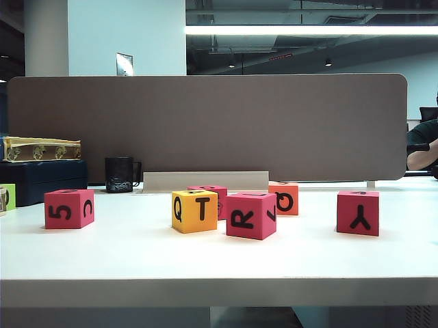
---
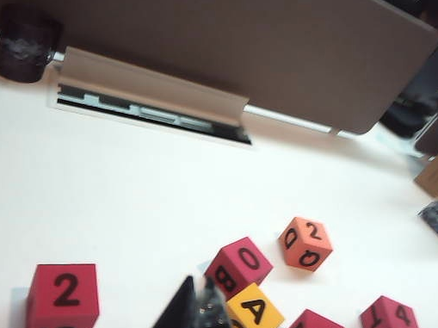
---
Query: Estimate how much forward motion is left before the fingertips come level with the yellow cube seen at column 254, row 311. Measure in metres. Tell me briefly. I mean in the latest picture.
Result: About 0.205 m along the axis.
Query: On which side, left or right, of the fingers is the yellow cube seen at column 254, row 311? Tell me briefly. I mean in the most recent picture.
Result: Right, I think.
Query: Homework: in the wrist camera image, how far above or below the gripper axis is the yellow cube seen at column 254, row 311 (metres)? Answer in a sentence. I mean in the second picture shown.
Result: Moving 0.280 m down aligns it.
